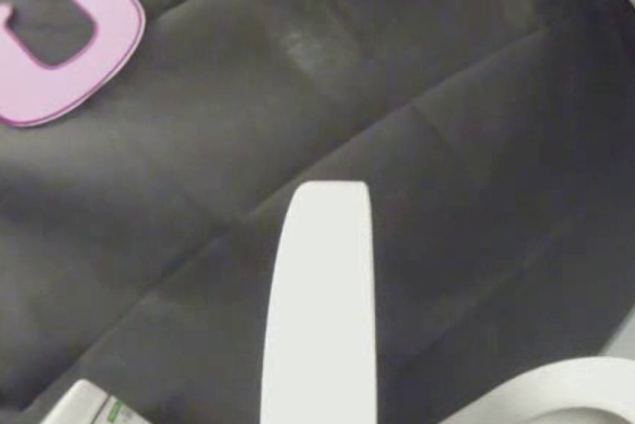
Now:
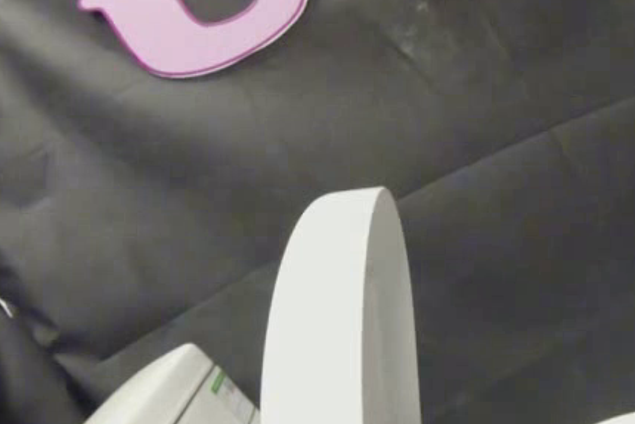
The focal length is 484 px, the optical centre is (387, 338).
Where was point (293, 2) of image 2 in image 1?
[131, 29]
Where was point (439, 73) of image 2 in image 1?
[283, 68]
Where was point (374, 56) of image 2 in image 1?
[216, 65]
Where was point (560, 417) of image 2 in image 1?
[488, 388]
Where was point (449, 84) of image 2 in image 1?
[295, 78]
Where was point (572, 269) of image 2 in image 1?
[461, 238]
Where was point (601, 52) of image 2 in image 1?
[451, 17]
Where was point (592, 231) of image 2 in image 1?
[474, 196]
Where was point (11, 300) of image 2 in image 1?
out of view
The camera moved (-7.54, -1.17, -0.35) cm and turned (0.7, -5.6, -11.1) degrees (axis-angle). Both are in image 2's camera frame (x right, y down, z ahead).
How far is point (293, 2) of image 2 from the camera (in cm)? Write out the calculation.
Match in image 1: (131, 29)
Lens distortion: too large to triangulate
Depth ≈ 48.9 cm
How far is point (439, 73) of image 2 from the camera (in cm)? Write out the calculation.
Match in image 1: (283, 68)
Lens distortion: too large to triangulate
Depth ≈ 56.9 cm
